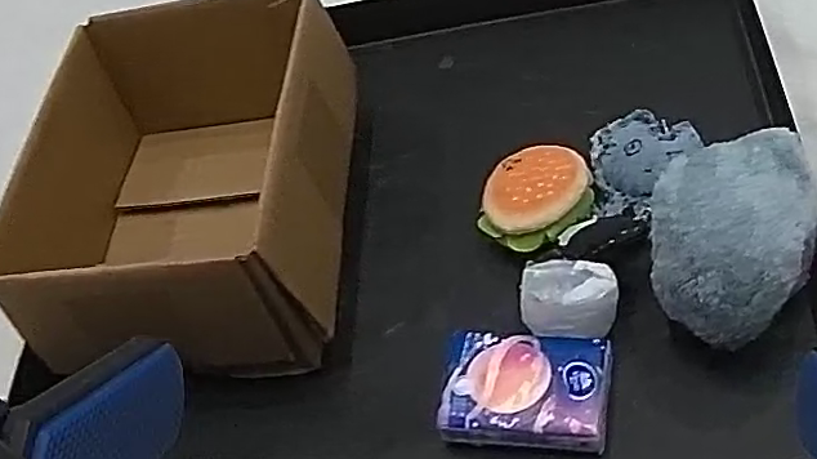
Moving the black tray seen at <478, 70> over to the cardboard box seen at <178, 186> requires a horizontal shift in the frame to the left.
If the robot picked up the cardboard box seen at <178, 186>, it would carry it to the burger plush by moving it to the right in the frame.
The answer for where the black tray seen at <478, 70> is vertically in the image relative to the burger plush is up.
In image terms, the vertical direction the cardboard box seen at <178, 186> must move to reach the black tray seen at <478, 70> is up.
